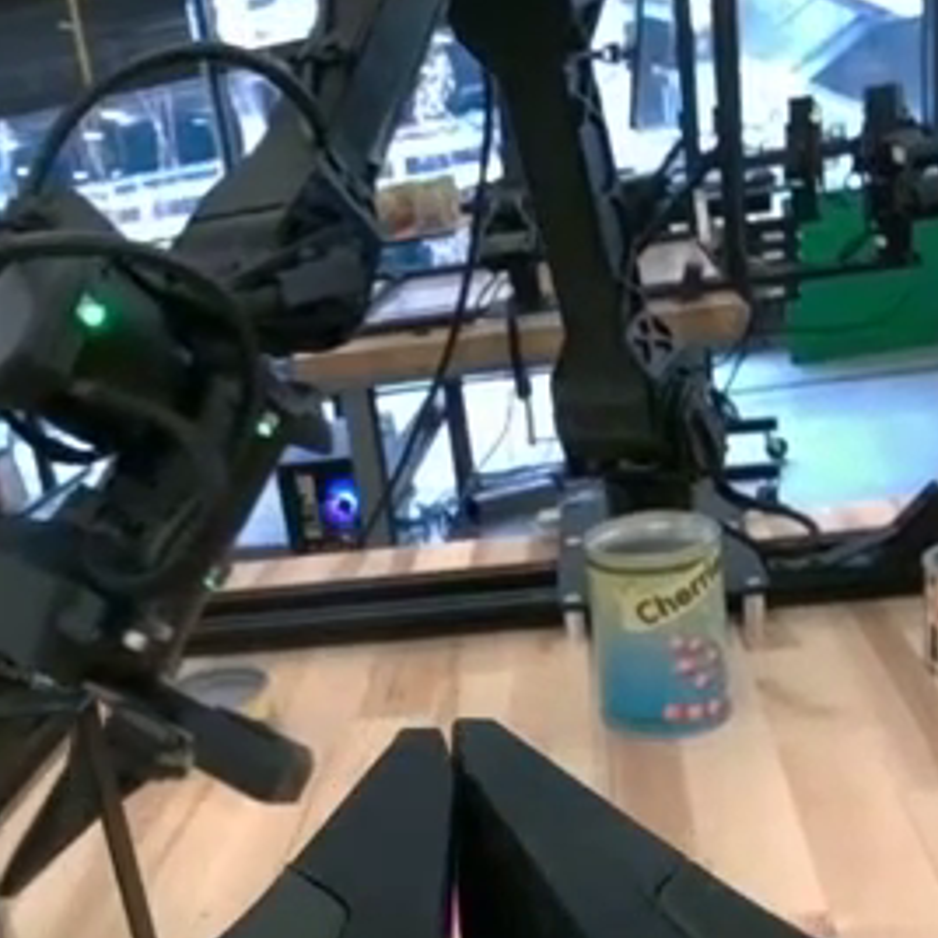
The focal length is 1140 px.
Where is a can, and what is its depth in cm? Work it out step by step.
Position in the image: (656, 547)
Endpoints: (652, 512), (664, 732)
Apparent size = √((664 - 652)² + (732 - 512)²) = 220 px
Real size ≈ 11.1 cm
Depth = focal length · real size / apparent size = 1140 · 11.1 / 220 = 57.5 cm
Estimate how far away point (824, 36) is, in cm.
371.8
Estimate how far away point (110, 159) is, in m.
4.343
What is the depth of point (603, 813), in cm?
8.4
